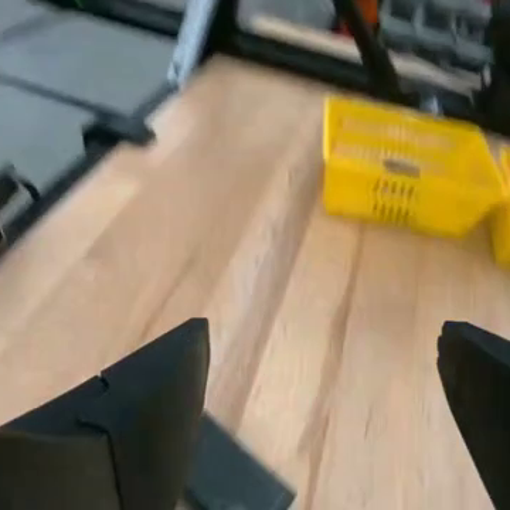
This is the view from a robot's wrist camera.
**For alignment with the yellow tray at (393,184), would you move the gripper left or right?**
right

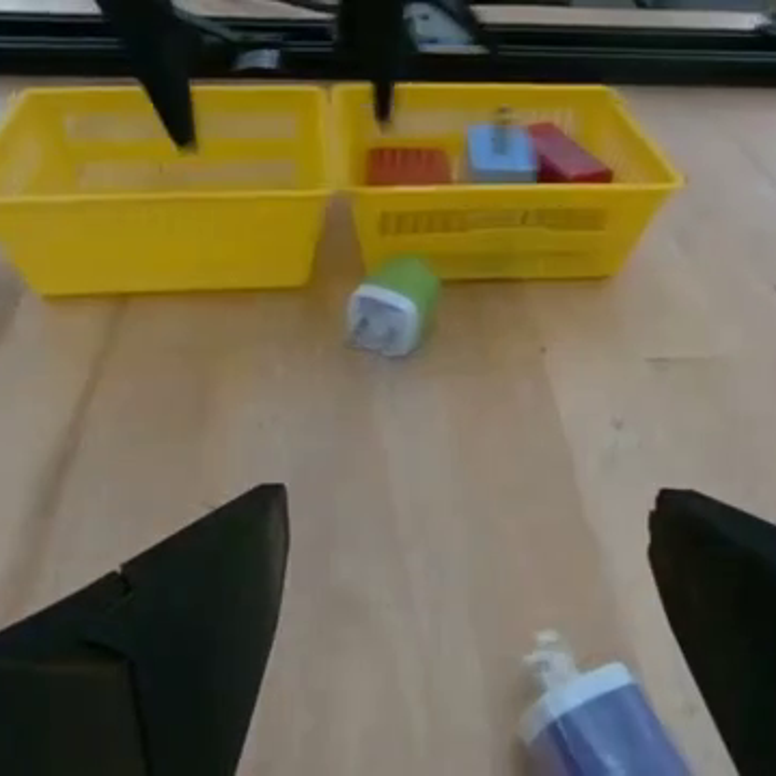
**For alignment with the red plug at (397,164), would you move the gripper left or right?**
left

